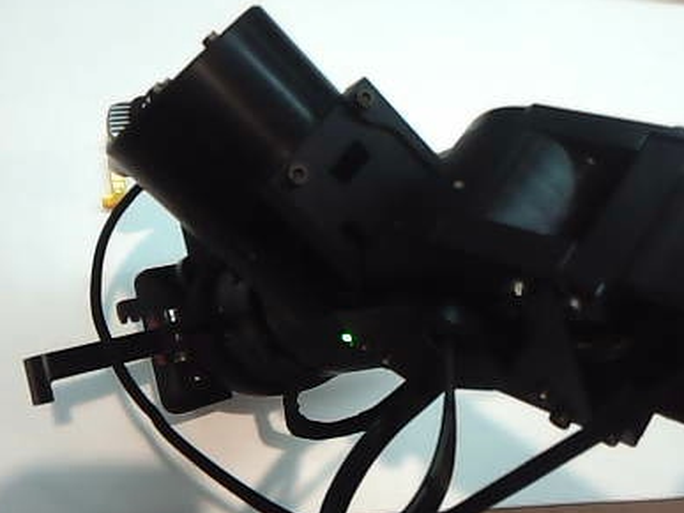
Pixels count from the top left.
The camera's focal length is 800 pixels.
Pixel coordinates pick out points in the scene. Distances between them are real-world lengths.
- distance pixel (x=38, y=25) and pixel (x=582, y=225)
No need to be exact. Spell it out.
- Thirty-nine centimetres.
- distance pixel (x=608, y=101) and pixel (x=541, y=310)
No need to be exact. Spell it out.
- Thirty-eight centimetres.
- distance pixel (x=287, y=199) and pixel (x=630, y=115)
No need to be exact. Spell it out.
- Thirty-six centimetres.
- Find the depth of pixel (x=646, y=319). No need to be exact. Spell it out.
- Sixteen centimetres.
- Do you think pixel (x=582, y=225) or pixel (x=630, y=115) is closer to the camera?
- Pixel (x=582, y=225).
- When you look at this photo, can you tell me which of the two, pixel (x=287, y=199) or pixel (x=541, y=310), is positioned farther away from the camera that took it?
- Pixel (x=287, y=199).
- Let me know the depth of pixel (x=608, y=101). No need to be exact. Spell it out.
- Fifty centimetres.
